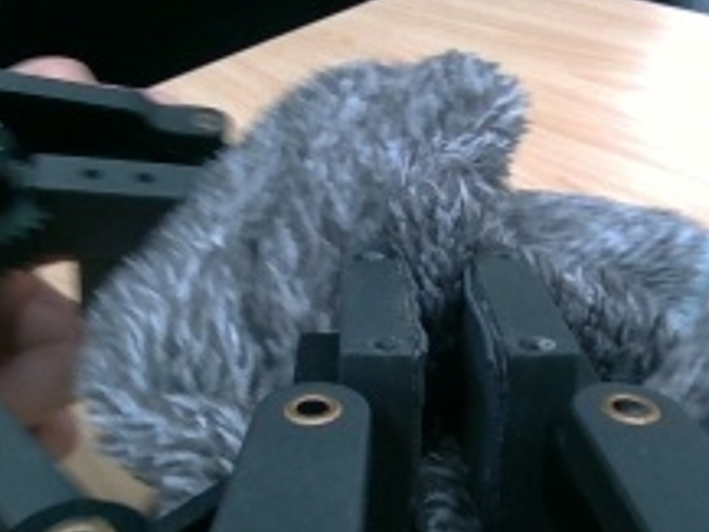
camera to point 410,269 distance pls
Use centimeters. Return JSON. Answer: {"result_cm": 9.6}
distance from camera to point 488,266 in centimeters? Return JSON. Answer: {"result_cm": 9.6}
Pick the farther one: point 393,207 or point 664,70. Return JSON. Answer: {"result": "point 664,70"}
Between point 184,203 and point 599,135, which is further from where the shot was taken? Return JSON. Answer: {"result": "point 599,135"}
